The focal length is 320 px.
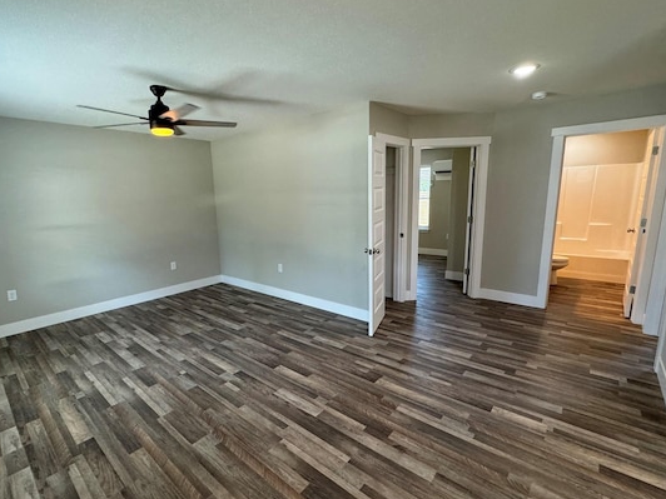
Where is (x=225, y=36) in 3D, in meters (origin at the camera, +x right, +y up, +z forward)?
(-0.65, 1.27, 1.90)

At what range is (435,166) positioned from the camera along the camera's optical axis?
737cm

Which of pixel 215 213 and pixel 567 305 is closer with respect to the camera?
pixel 567 305

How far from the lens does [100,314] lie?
4.17 m

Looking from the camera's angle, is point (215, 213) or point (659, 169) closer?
point (659, 169)

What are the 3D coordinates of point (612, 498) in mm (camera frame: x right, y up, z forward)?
(1425, -1284, 1776)

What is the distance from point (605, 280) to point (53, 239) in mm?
8185

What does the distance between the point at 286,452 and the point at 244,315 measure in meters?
2.40

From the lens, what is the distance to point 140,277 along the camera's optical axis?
4.67m

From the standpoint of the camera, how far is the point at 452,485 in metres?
1.80

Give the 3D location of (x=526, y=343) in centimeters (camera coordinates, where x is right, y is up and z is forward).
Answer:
(194, -96, 345)

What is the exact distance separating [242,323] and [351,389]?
1.85 metres

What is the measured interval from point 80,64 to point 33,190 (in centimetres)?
238

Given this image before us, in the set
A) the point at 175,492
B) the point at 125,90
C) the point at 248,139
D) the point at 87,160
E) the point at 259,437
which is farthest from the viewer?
the point at 248,139

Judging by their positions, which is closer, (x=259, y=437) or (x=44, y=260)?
(x=259, y=437)

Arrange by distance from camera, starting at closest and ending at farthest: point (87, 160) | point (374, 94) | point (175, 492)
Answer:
1. point (175, 492)
2. point (374, 94)
3. point (87, 160)

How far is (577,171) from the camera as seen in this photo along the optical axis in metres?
5.98

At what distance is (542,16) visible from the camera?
6.19 ft

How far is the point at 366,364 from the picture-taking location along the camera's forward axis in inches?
119

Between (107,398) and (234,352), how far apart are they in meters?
1.14

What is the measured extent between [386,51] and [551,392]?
282 cm

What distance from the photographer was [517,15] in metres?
1.86

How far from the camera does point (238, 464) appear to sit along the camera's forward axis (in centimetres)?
189
